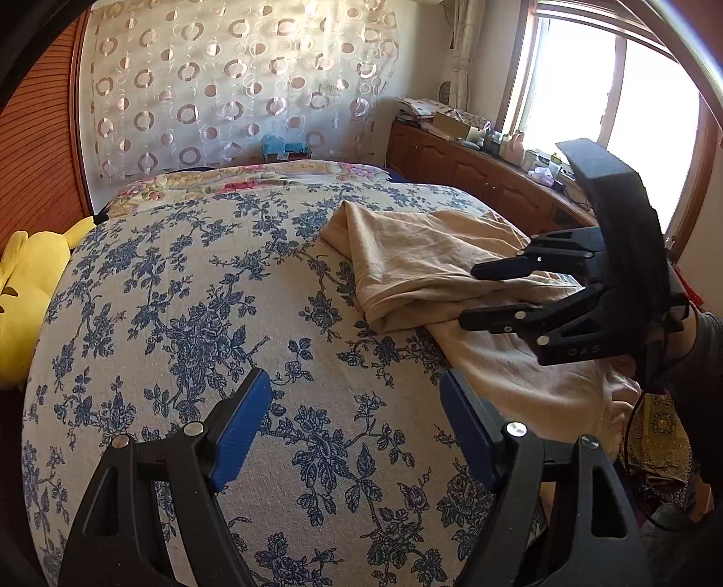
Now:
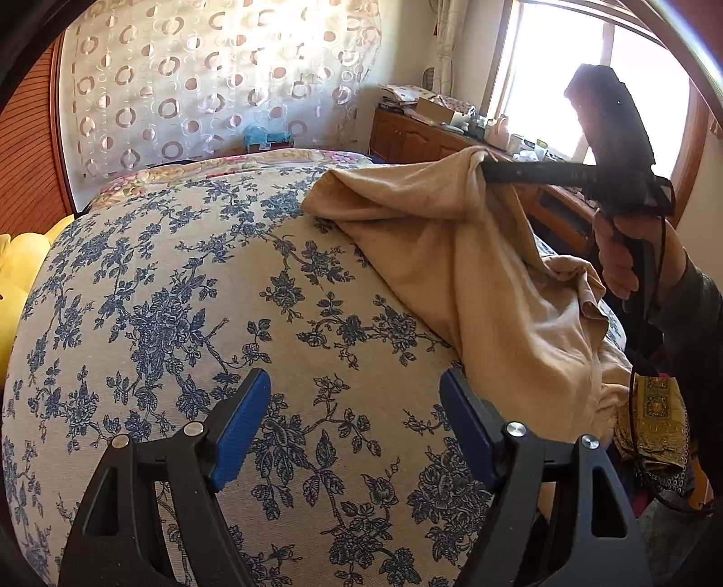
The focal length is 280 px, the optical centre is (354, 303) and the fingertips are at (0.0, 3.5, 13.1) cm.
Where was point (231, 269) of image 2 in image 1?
[268, 287]
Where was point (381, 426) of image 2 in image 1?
[415, 440]
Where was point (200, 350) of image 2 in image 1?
[243, 366]
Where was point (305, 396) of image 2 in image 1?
[346, 412]
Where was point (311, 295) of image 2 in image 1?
[348, 316]
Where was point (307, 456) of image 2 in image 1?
[349, 467]
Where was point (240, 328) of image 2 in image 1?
[281, 346]
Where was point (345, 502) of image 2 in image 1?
[383, 508]
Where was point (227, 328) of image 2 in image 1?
[269, 345]
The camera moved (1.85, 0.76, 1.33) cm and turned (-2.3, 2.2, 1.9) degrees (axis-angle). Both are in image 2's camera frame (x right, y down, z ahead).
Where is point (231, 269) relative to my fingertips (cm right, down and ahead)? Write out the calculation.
Match in image 1: (268, 287)
Lens distortion: too large to triangulate
Estimated depth ≈ 20.6 cm
Right of the camera ≈ -9.7 cm
Down from the camera ≈ -2.7 cm
Offset = (right, down, depth) - fingertips = (-9.7, -2.7, 20.6) - (0.0, 3.5, 13.1) = (-9.7, -6.2, 7.5) cm
Between the fingers? no
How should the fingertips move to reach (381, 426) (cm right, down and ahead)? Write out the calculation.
Match in image 1: (415, 440)
Lens distortion: too large to triangulate
Estimated depth ≈ 14.3 cm
Right of the camera ≈ 1.5 cm
Down from the camera ≈ 6.7 cm
Offset = (right, down, depth) - fingertips = (1.5, 6.7, 14.3) - (0.0, 3.5, 13.1) = (1.5, 3.2, 1.2) cm
Between the fingers? no
